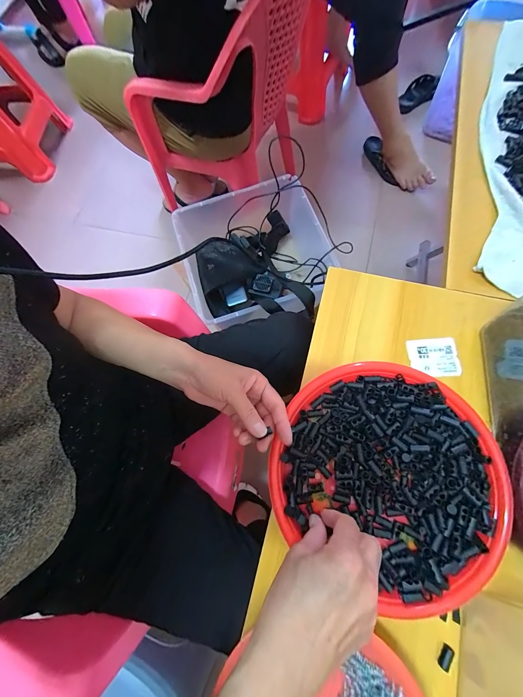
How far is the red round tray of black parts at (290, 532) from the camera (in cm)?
29.5
